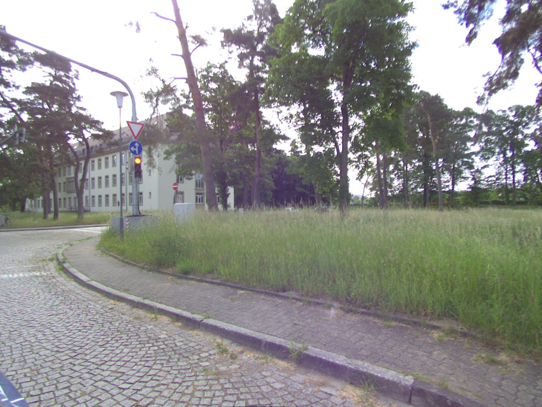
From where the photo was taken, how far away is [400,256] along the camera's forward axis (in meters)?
5.19

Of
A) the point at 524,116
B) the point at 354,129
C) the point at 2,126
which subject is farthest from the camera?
the point at 524,116

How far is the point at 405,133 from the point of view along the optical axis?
20.2 meters

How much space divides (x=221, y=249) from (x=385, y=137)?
15.2 metres

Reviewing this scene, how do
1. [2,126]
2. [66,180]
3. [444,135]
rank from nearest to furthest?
[2,126] < [444,135] < [66,180]

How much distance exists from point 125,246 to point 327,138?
14255mm

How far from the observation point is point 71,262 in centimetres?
919

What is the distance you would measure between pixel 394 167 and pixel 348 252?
161 ft

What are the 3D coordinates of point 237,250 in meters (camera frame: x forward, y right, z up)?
(6.87, -0.69, -0.93)

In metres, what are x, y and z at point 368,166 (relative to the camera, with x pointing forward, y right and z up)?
(21.43, 6.11, 2.26)

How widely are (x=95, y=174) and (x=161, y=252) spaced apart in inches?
2580

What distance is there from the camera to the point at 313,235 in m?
5.87

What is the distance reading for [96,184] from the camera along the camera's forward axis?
6531cm

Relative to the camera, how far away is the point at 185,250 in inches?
319

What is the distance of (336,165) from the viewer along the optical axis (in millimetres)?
23290

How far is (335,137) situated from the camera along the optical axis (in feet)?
66.3

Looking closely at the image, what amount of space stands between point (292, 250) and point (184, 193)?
170 feet

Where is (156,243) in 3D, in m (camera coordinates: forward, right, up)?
(8.80, -3.02, -1.02)

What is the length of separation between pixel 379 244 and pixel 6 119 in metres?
42.1

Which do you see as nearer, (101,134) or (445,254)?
(445,254)

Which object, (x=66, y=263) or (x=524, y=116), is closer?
(x=66, y=263)

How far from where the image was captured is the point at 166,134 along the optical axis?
20.4 metres

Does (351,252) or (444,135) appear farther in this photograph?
(444,135)
